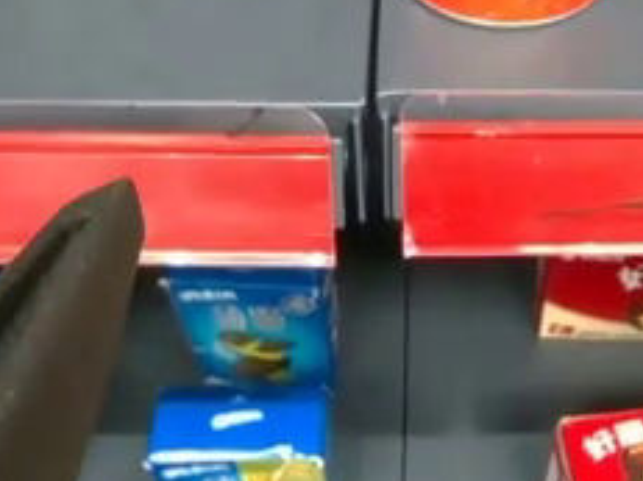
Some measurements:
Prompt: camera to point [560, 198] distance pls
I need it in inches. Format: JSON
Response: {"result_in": 9.6}

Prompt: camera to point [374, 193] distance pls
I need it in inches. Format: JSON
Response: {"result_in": 10.2}

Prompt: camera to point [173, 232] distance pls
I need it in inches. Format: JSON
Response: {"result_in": 10.3}

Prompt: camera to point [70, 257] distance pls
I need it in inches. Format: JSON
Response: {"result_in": 4.2}

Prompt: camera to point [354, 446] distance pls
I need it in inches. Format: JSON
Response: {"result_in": 22.2}

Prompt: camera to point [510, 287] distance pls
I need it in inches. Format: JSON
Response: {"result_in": 24.2}

